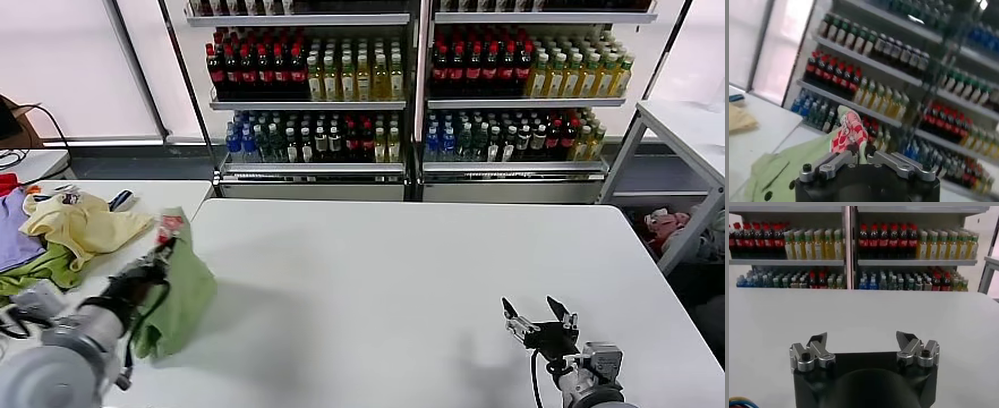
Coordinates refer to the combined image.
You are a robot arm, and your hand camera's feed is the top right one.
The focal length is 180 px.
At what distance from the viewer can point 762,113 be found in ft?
2.012

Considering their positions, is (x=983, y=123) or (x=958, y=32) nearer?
(x=958, y=32)

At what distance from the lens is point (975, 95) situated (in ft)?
4.798

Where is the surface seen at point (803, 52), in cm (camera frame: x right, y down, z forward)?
(-42.7, -33.8, 124.6)

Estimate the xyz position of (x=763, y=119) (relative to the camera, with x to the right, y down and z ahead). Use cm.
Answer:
(-34.1, 6.2, 58.6)

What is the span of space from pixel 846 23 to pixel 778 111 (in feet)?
2.842

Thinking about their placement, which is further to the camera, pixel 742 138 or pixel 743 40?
pixel 743 40

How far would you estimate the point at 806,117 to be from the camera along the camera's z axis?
140.5 cm

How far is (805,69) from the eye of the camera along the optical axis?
135.8 cm

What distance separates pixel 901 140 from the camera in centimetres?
139.2

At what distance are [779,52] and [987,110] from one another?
6.557ft

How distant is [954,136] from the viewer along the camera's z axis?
1535 mm

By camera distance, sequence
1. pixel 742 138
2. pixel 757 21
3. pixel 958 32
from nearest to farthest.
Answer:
1. pixel 742 138
2. pixel 958 32
3. pixel 757 21

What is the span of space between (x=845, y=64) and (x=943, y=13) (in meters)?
0.832

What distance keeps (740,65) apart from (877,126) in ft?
5.147

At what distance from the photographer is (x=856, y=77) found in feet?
4.496

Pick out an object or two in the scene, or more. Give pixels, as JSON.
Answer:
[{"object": "shirt", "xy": [787, 170]}]

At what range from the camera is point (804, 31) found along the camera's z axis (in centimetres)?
116.4
